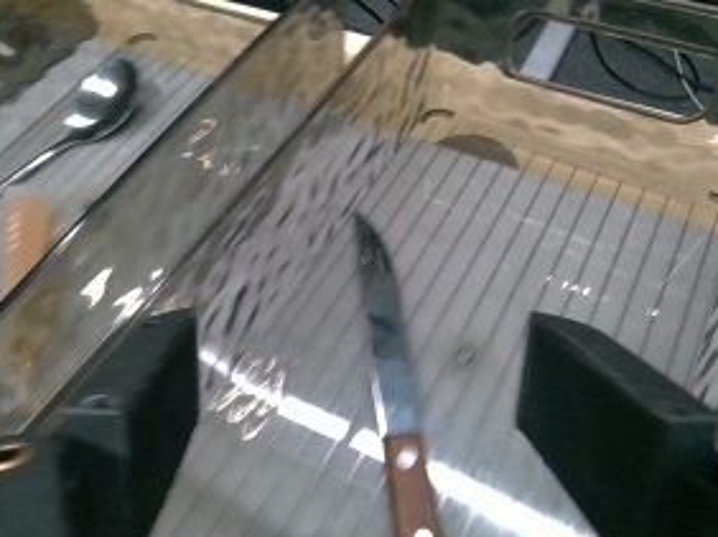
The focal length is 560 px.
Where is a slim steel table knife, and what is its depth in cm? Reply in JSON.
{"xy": [416, 525], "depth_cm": 18.0}
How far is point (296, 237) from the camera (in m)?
0.219
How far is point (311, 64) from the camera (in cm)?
24.6
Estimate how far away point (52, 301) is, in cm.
16.5
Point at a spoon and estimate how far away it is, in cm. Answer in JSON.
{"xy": [105, 105], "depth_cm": 28.3}
